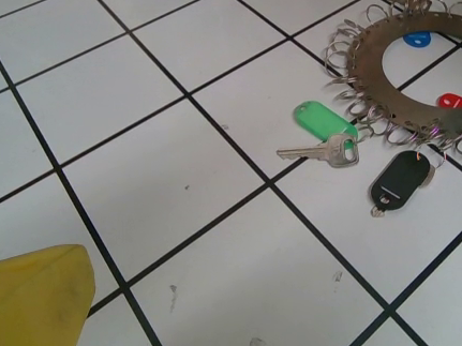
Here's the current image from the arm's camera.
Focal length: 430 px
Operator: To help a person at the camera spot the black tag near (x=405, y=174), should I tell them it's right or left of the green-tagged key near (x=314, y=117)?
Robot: Right
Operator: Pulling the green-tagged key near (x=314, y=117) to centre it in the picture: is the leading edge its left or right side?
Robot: Left
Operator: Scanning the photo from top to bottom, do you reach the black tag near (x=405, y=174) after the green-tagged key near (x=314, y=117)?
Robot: Yes
